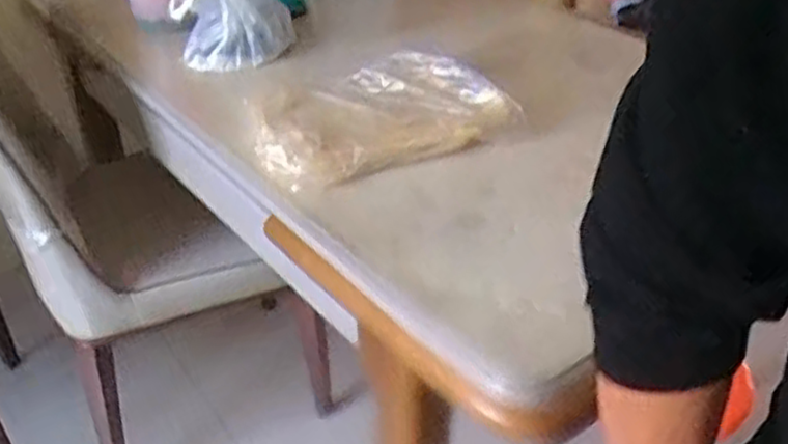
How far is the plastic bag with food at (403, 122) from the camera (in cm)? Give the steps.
Opposite edges: (255, 155), (501, 88)
True size ~ 30.8 cm
Apparent size = sqrt((501 - 255)**2 + (155 - 88)**2) = 255 px
Focal length ~ 780 px
Depth = focal length * true size / apparent size = 780 * 30.8 / 255 = 94.2 cm
